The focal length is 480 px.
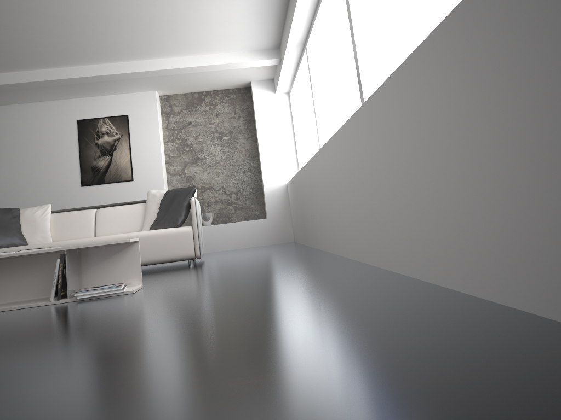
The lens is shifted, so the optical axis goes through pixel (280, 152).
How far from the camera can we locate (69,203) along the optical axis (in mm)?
6962

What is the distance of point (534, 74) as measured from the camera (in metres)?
1.10

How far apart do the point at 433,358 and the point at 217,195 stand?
658 centimetres

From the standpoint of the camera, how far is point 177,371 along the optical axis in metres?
1.09

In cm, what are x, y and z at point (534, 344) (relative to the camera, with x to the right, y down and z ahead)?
(51, 39, 96)

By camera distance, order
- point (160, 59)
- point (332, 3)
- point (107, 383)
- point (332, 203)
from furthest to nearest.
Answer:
point (160, 59) → point (332, 3) → point (332, 203) → point (107, 383)

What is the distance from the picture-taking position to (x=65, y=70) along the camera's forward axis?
5917 millimetres

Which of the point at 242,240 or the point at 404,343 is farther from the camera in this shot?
the point at 242,240

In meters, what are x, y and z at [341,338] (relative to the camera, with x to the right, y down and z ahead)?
(0.15, 0.47, 1.20)

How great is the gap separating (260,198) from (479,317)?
6.27 metres

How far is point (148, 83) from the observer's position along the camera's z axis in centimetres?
694

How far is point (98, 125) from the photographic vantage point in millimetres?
7156

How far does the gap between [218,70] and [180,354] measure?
5.32 metres

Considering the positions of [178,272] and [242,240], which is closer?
[178,272]

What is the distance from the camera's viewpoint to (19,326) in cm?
208

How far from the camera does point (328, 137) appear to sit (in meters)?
5.23

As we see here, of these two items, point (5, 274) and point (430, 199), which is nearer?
point (430, 199)

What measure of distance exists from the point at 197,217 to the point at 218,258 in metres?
0.77

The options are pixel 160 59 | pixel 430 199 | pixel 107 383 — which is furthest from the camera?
pixel 160 59

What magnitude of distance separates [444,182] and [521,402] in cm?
100

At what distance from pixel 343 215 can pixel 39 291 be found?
2035mm

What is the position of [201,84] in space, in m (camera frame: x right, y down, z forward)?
(-1.19, -1.02, 7.28)

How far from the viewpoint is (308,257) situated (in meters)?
3.90
